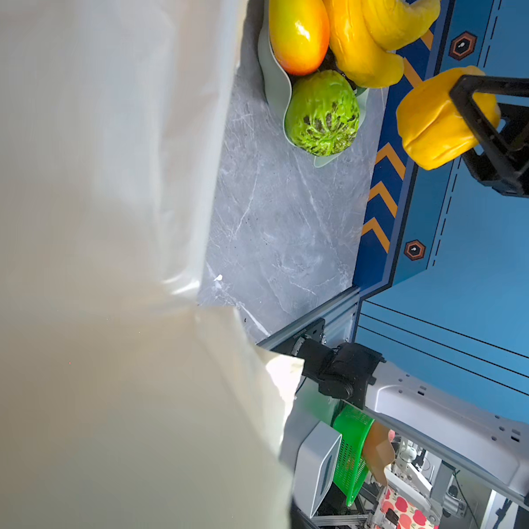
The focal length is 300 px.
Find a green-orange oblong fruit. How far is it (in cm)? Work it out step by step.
Position in the image: (299, 23)
Edges: (270, 37), (329, 37)
Size in pixels = 329 - 270 = 59 px
Actual size ≈ 4.7 cm
Depth = focal length × actual size / size in pixels = 300 × 4.7 / 59 = 23.9 cm
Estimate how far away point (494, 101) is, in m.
0.234
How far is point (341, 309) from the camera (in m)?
0.700
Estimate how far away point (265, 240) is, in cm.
39.6
